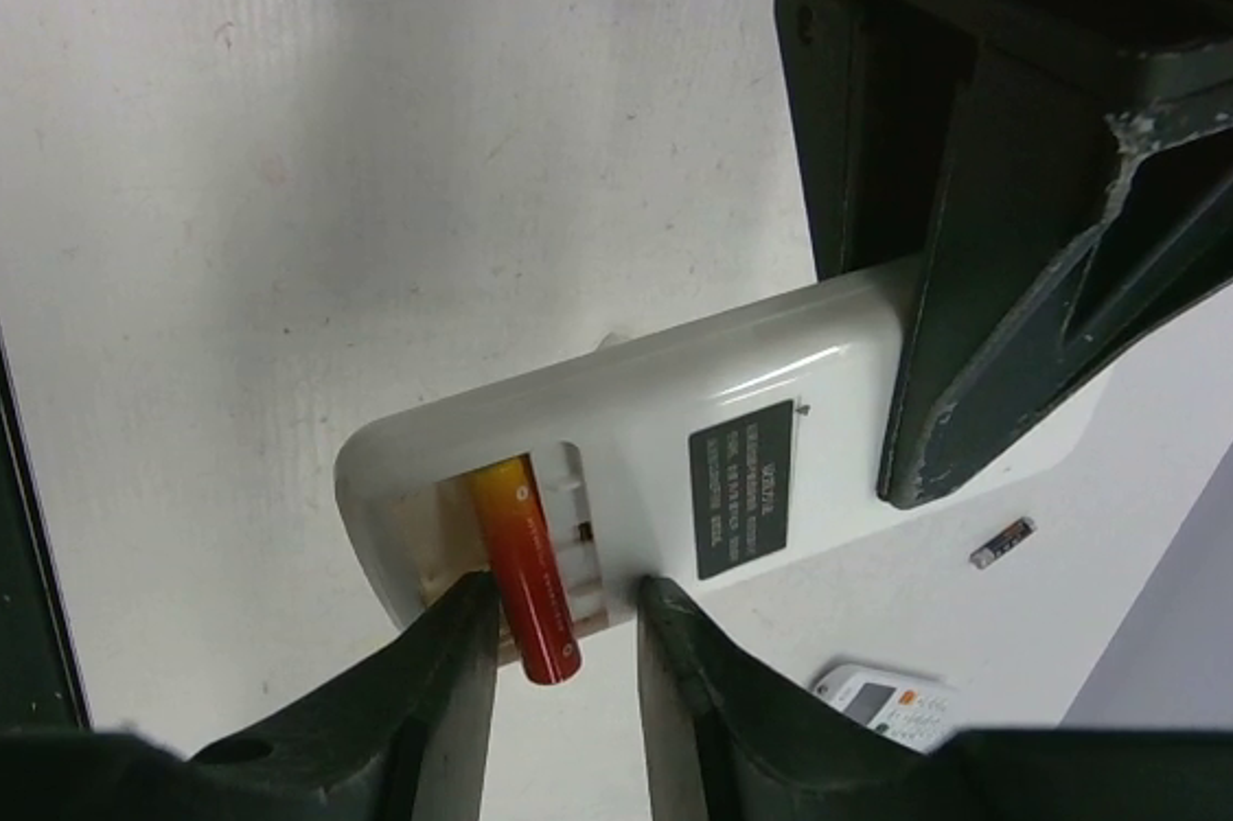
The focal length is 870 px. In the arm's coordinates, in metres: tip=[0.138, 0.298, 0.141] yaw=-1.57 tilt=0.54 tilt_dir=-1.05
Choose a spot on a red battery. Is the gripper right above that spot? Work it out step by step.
Red battery: at (504, 487)
Where the gripper would land: (563, 587)
Offset right in the picture: about -0.013 m
Offset up in the picture: about 0.031 m
Picture right, in the arm's axes = (cos(yaw), sin(yaw)) = (cos(-1.57), sin(-1.57)) = (0.001, -1.000)
Picture up, in the arm's axes = (-sin(yaw), cos(yaw)) = (1.000, 0.001)
Move = offset right * picture right + offset up * picture up = -0.013 * (0.001, -1.000) + 0.031 * (1.000, 0.001) = (0.031, 0.013) m
Goal = tip + move = (0.138, 0.298) + (0.031, 0.013) = (0.169, 0.311) m
Distance to move = sqrt(0.031^2 + 0.013^2) = 0.034 m
Lined up (within 0.02 m)? 0.034 >= 0.02, so no
